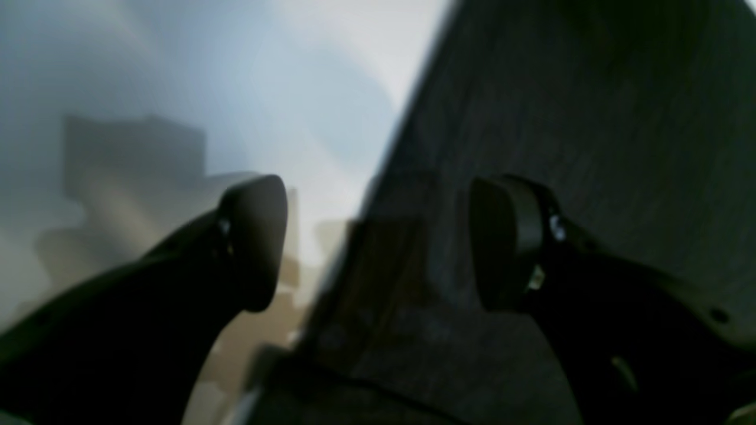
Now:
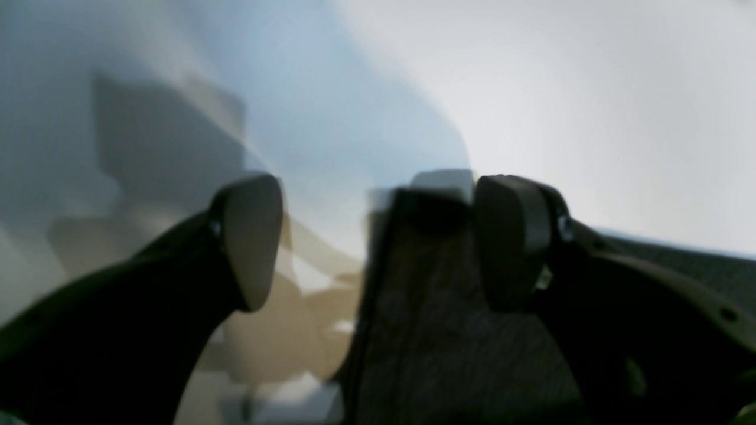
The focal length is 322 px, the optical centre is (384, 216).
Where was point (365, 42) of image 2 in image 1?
[354, 137]
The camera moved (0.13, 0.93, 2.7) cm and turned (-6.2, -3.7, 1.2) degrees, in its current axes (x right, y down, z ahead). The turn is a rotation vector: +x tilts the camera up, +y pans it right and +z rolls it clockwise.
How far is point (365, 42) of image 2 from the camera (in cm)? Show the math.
Same point in image 1: (354, 137)
Lens distortion: small
Without the rotation = (354, 137) rotated by (6.2, 3.7, -1.2) degrees = (372, 100)
Shift in y = 100 − 42 = 58 px
Pixels from centre = 100 − 216 = -116 px
Depth = (focal length × move down − pixels from centre × move ahead) / shift = (322 × 0.93 − (-116) × 2.7) / 58 = (299.46 − (-313.2)) / 58 = 612.66 / 58 = 10.6 cm
